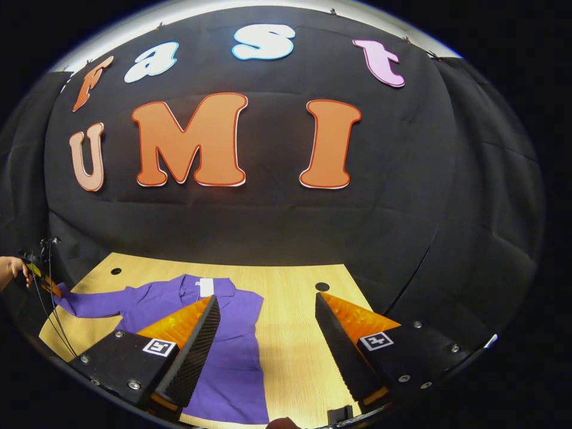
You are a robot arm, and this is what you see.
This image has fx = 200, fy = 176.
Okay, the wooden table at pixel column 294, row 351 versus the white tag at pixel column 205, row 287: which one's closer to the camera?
Going with the wooden table.

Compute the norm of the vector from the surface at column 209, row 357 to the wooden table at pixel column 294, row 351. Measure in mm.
I'd say 208 mm.

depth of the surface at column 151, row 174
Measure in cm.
About 46.8 cm from the camera.

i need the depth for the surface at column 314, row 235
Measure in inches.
26.8 in from the camera.

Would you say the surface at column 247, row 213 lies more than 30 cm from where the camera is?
yes

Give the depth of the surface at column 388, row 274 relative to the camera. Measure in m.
Its depth is about 0.770 m.

